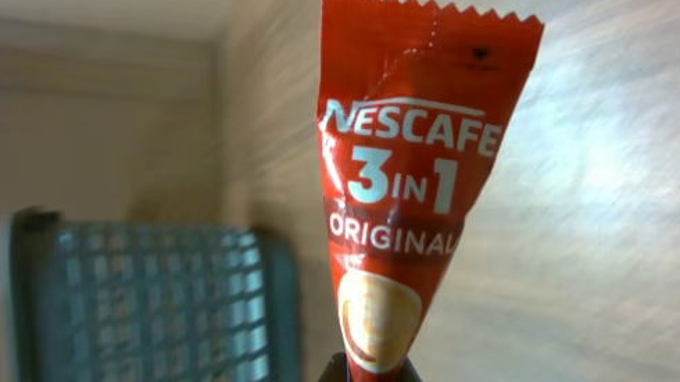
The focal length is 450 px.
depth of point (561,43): 21.9 cm
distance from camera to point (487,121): 6.7 cm
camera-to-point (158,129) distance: 86.0 cm
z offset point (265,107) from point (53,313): 19.1 cm
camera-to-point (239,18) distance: 70.9 cm
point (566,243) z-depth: 21.9 cm
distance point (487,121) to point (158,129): 87.5 cm
